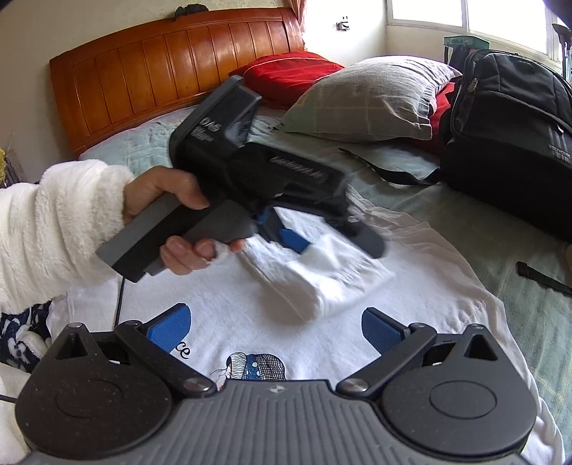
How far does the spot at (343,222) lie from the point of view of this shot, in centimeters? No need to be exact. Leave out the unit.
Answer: 17
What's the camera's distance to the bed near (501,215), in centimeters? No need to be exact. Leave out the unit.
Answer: 34
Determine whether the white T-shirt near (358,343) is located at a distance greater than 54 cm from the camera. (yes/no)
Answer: no
